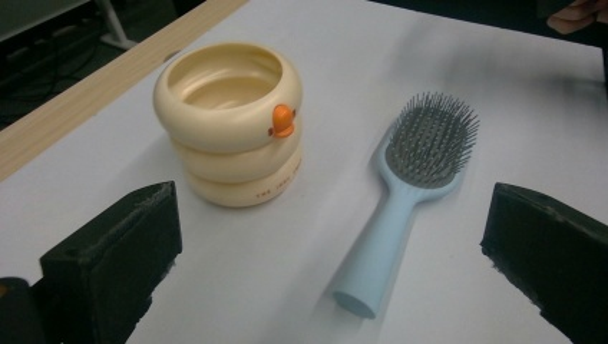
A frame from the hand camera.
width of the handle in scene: 3 cm.
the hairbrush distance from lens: 27 cm.
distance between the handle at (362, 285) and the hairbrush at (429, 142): 14 cm.
